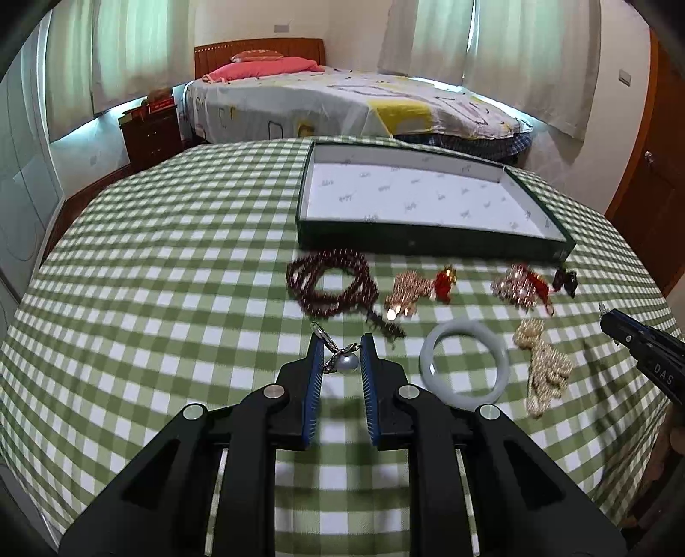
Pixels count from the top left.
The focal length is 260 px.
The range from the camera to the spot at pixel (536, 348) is 167 millimeters.
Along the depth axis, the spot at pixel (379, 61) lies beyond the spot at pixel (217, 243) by 1443 millimeters.
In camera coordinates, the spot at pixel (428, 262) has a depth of 238 millimeters.
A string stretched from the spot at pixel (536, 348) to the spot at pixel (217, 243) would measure 306 millimeters.
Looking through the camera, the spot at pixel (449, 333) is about 184 millimeters away.
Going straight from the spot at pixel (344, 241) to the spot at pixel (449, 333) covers 116 millimeters.
